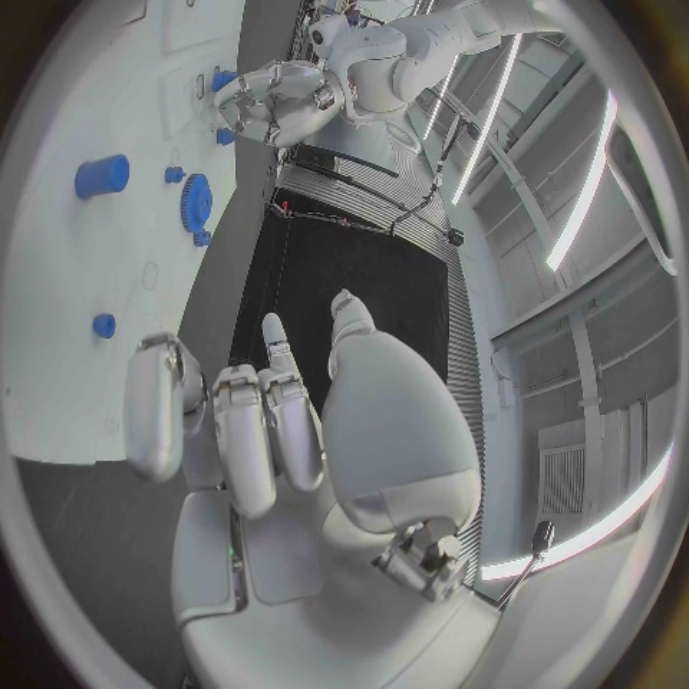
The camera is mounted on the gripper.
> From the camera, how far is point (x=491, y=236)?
About 2.87 m
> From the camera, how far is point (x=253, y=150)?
About 0.36 m
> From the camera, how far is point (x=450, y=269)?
About 1.77 m
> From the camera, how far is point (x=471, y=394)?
About 1.55 m
